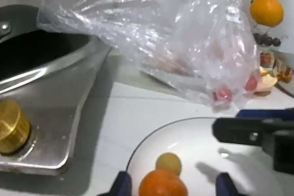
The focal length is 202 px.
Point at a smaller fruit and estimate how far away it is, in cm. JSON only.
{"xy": [169, 163], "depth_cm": 18.3}
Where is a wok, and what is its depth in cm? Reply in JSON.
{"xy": [18, 55], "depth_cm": 21.5}
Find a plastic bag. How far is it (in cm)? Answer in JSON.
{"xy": [189, 45], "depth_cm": 28.4}
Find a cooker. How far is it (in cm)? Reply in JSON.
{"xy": [18, 111], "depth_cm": 11.8}
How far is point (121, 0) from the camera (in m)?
0.336
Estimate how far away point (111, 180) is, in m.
0.194
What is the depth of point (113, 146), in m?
0.233
